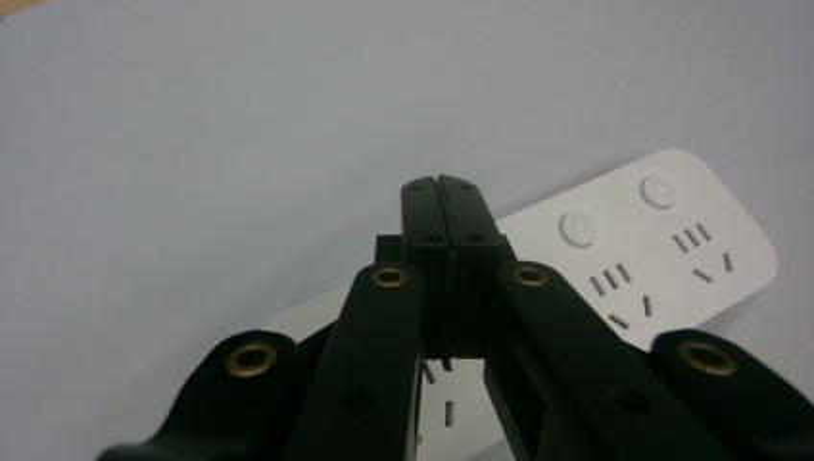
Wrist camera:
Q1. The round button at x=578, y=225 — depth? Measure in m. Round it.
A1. 0.17 meters

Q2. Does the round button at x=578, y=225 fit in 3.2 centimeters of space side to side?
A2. yes

